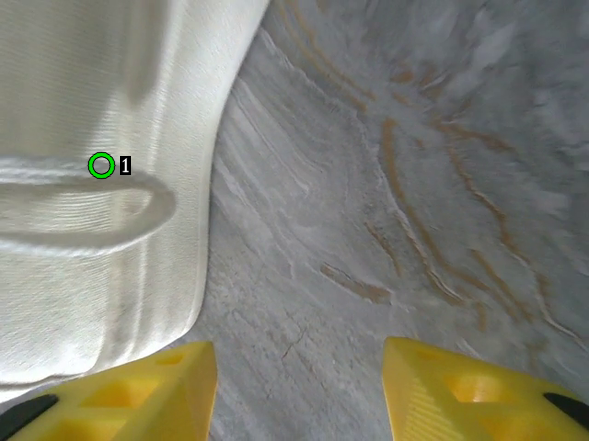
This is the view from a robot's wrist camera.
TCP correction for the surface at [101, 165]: Left 47 millimeters, then up 48 millimeters
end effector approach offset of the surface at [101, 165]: 13 millimeters
